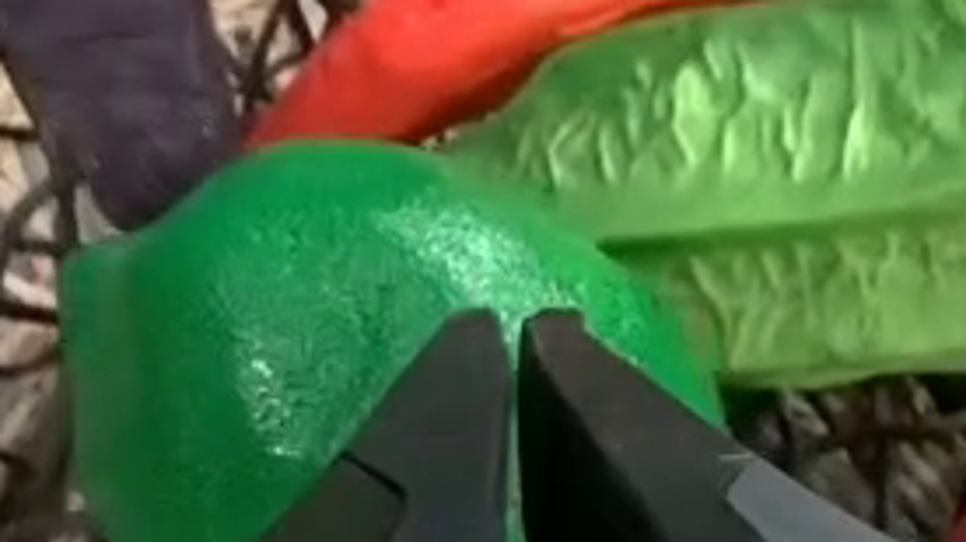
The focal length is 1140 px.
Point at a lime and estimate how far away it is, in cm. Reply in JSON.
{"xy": [306, 372], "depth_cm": 12.4}
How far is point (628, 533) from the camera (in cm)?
6.9
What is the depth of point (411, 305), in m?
0.126
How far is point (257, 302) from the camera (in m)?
0.127
